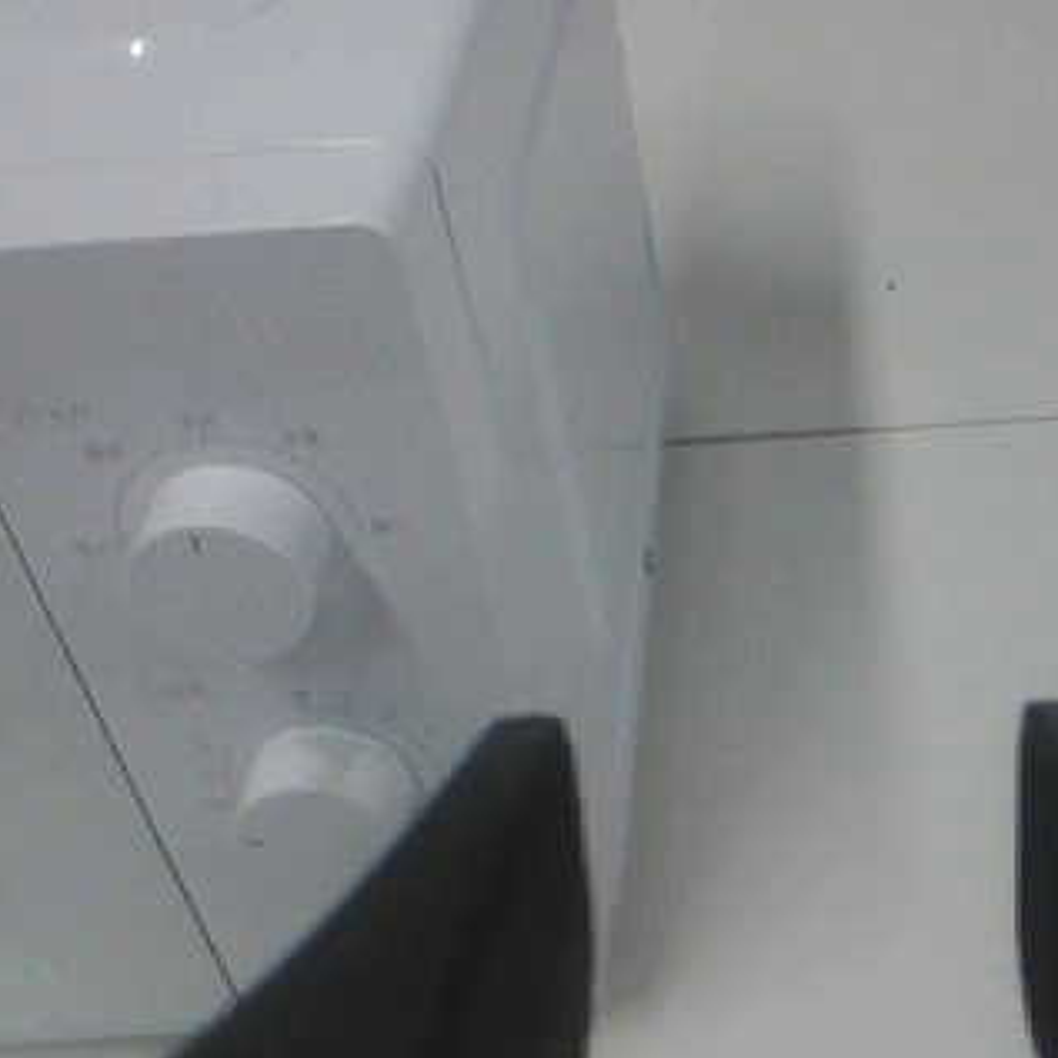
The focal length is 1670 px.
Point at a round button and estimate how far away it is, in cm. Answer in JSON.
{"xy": [231, 549], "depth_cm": 31.1}
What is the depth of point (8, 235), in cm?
29.2
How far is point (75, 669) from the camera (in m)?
0.348
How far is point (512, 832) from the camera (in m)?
0.098
